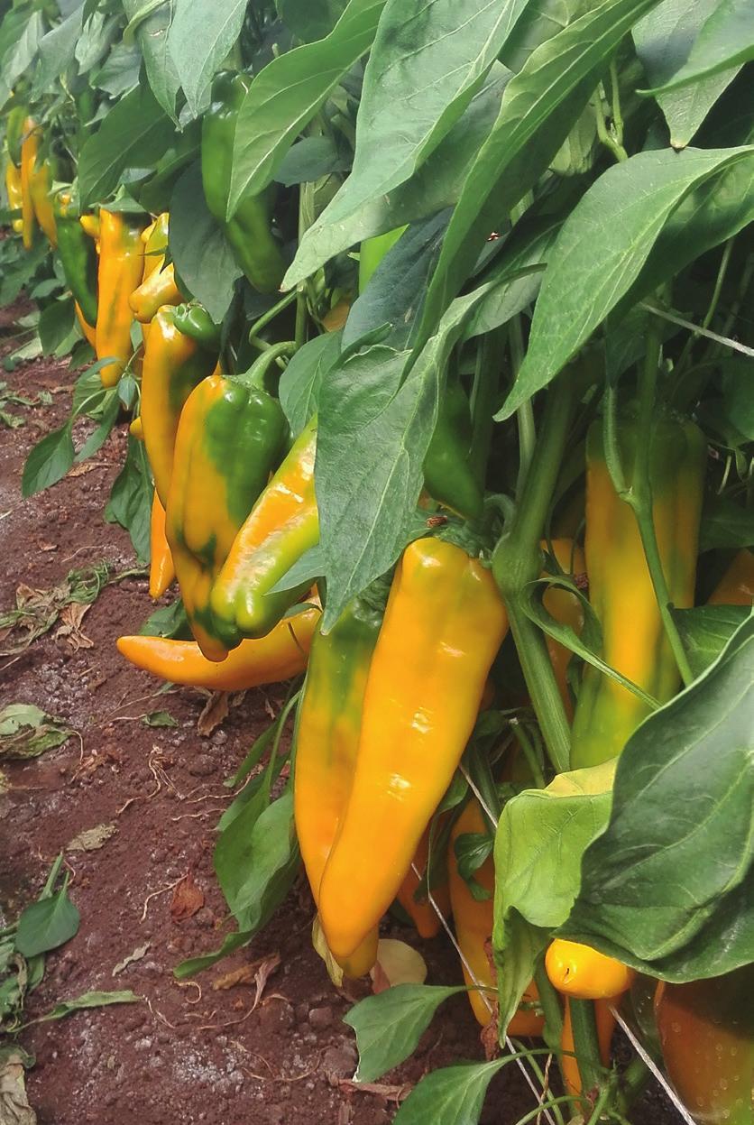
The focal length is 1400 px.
Query: I'm trying to figure out if the spot at (680,236) or the green pepper at (631,577) is closer to the camera. Which?
Result: spot at (680,236)
Query: How far from the camera would you say the plant stem at (527,569) is? (in cm) No need to be exact. Digits only.
Result: 68
Query: Farther one, the green leaf at (541,868) or the spot at (439,703)?
Result: spot at (439,703)
Query: Depth to the ripening pepper at (411,728), please. (in cm) No need to be exact. Digits only.
Result: 74
Query: distance from the plant stem at (527,569) to the green leaf at (541,868)? (in cm) No need to be exact. Digits only.
Result: 17
